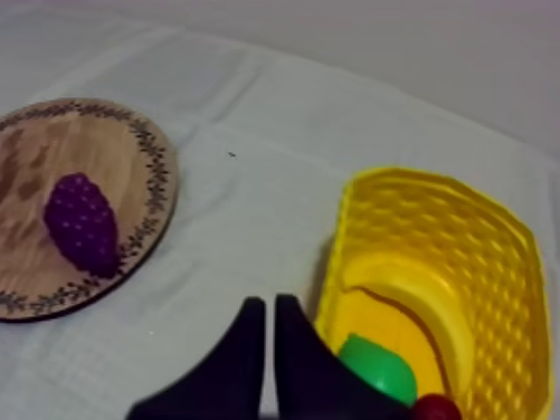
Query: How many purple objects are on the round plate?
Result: Just one
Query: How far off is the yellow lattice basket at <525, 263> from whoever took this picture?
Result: about 0.325 meters
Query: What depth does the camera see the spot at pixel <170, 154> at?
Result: about 0.446 meters
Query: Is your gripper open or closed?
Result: Nearly closed
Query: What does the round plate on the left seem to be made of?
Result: It seems to be made of wood.
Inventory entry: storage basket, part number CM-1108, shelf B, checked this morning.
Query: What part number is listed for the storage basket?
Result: The part number listed is CM-1108.
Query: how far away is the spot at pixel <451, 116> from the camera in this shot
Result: about 0.583 meters
